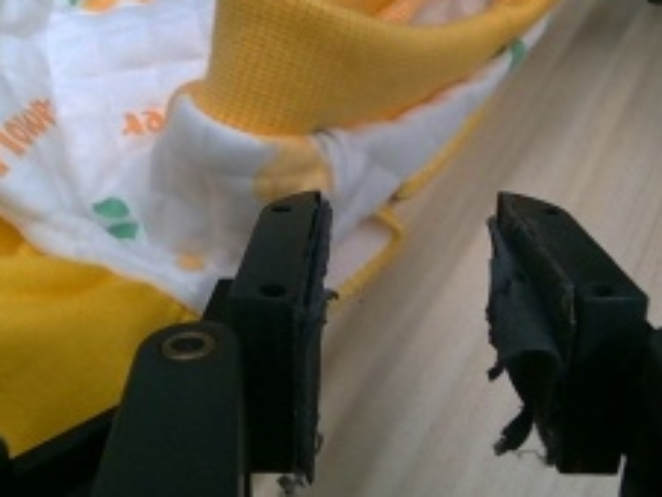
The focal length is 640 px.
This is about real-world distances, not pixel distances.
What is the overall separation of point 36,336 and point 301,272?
51 millimetres

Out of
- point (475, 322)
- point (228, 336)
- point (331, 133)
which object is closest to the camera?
point (228, 336)

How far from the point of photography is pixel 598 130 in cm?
18.4

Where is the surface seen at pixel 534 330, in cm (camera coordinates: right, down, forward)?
(2.5, 1.0, 7.9)

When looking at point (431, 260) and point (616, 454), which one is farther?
point (431, 260)

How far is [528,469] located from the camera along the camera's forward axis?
0.439 ft

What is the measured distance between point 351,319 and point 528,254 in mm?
65

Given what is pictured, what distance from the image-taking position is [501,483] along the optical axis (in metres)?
0.13

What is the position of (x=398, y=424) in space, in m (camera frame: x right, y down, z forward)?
(0.014, 0.037, 0.135)

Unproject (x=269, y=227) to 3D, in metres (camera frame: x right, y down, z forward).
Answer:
(-0.008, -0.003, 0.090)

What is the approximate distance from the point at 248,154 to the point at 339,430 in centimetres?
6.4

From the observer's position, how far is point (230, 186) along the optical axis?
110mm

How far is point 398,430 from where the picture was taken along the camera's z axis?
134mm

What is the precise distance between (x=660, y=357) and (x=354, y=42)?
0.229 feet

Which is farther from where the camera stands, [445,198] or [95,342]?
[445,198]

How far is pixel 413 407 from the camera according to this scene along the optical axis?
13.7 cm

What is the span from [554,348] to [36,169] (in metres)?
0.10

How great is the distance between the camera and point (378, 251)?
0.15m

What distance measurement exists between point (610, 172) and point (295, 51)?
11.2cm

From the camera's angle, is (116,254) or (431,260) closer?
(116,254)

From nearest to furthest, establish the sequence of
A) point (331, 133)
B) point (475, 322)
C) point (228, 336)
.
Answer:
point (228, 336)
point (331, 133)
point (475, 322)

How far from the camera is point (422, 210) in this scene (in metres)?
0.16

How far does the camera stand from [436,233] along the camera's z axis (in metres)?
0.16
